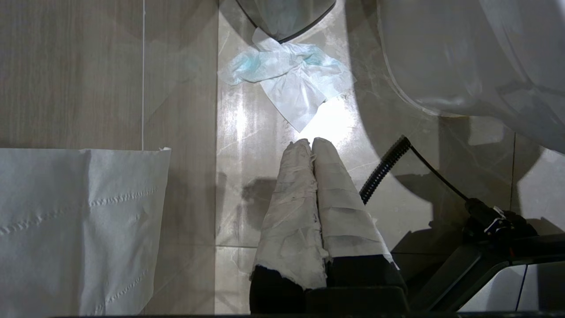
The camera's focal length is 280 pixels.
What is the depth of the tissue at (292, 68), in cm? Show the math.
Actual size ~ 14.0 cm
Opposite edges: (271, 100), (309, 44)
Size in pixels = sqrt((309 - 271)**2 + (100 - 44)**2) = 68 px
Distance from the camera = focal length * actual size / size in pixels = 280 * 14.0 / 68 = 57.6 cm
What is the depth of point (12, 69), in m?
0.179
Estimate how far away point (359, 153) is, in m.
0.597
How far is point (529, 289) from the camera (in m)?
0.341
